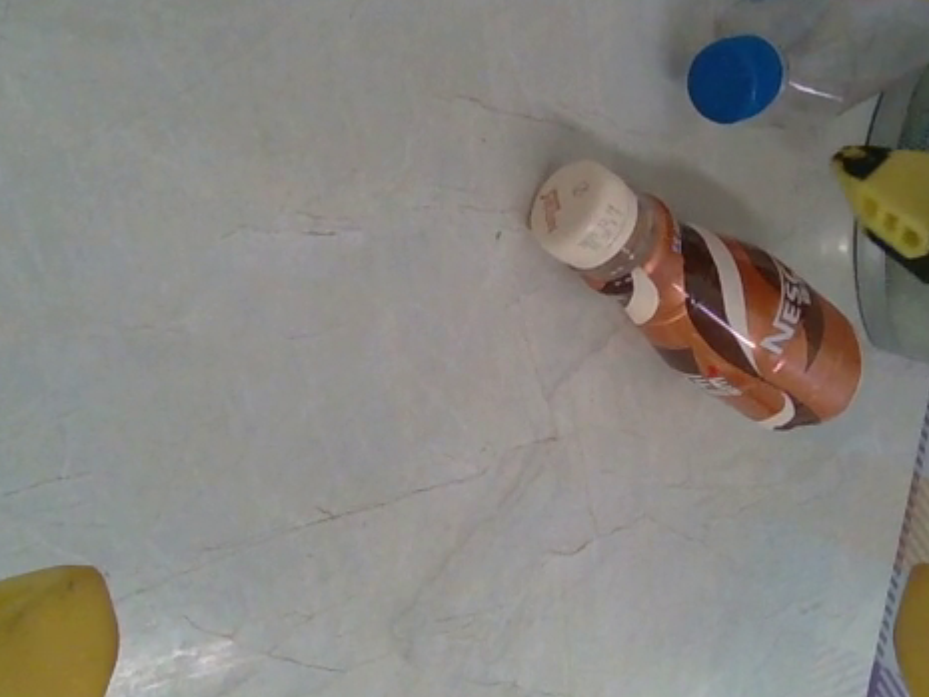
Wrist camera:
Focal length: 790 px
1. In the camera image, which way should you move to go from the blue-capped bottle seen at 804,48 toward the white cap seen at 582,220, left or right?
left
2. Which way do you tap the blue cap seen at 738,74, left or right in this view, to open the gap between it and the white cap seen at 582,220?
right
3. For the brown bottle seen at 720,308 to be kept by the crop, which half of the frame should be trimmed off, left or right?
left
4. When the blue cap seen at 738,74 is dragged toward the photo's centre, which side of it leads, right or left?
left
